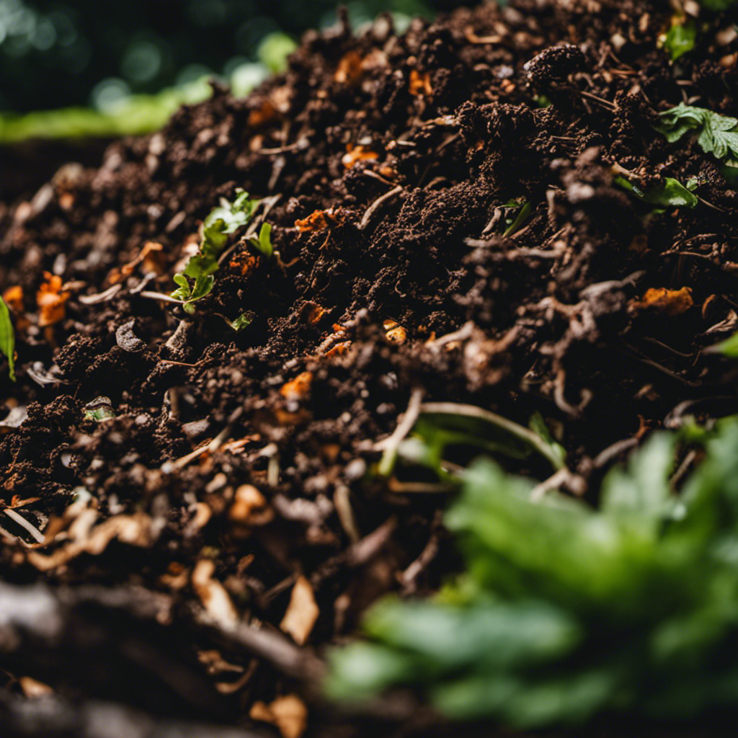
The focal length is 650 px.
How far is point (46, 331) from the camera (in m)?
0.356
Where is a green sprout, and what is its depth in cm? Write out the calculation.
Pixel: (212, 249)
Endpoints: (181, 300), (246, 192)
Apparent size = sqrt((246 - 181)**2 + (300 - 192)**2) = 126 px
Physical size ~ 6.0 cm
Depth = focal length * physical size / apparent size = 650 * 6.0 / 126 = 31.0 cm
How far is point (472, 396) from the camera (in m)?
0.235
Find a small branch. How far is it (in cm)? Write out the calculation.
Pixel: (378, 205)
Endpoints: (359, 225), (399, 184)
Apparent size = sqrt((399 - 359)**2 + (225 - 184)**2) = 57 px
Physical size ~ 2.6 cm
Depth = focal length * physical size / apparent size = 650 * 2.6 / 57 = 29.6 cm
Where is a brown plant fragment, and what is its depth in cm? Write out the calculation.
Pixel: (300, 612)
Endpoints: (297, 643), (304, 577)
Apparent size = sqrt((304 - 297)**2 + (643 - 577)**2) = 66 px
Physical size ~ 2.2 cm
Depth = focal length * physical size / apparent size = 650 * 2.2 / 66 = 21.7 cm
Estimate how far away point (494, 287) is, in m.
0.239
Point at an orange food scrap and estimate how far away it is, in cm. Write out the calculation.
Pixel: (665, 300)
Endpoints: (630, 303), (692, 300)
Apparent size = sqrt((692 - 630)**2 + (303 - 300)**2) = 62 px
Physical size ~ 2.4 cm
Depth = focal length * physical size / apparent size = 650 * 2.4 / 62 = 25.2 cm
